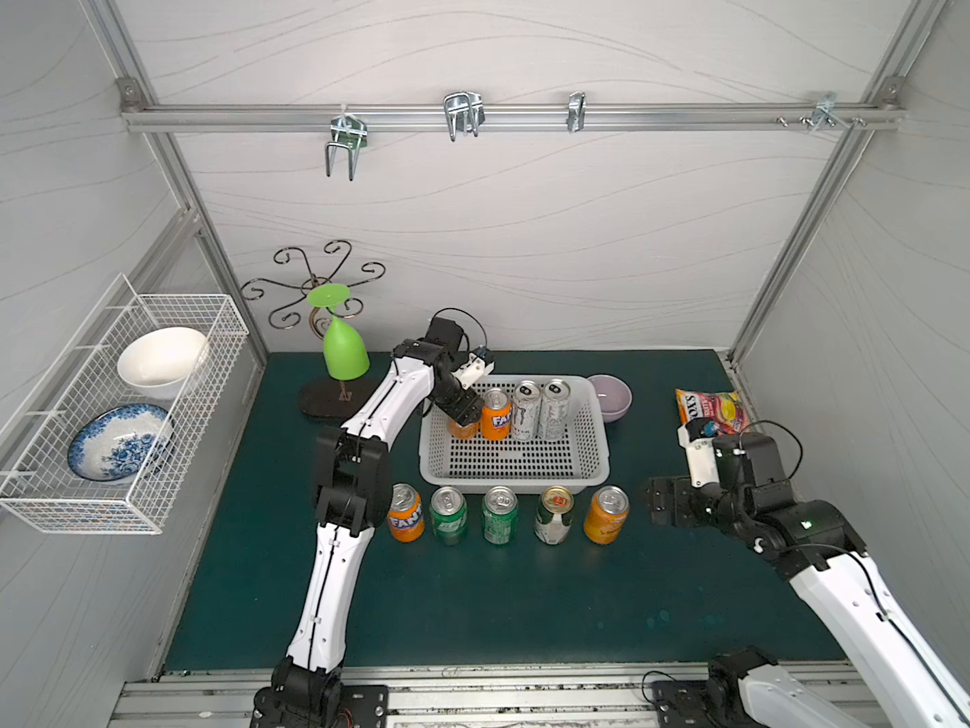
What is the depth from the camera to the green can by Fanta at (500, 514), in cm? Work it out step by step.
Opposite edges: (500, 483), (500, 545)
Real span ≈ 11.7 cm
Span in pixels = 545 − 483 = 62 px
Focal length ≈ 500 px
Distance from the camera = focal length × real span ÷ span in pixels = 500 × 11.7 ÷ 62 = 94.4 cm
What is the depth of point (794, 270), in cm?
106.9
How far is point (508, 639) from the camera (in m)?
0.84
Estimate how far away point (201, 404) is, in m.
0.70
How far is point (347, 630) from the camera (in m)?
0.69
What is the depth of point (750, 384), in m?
1.26
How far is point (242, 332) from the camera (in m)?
0.82
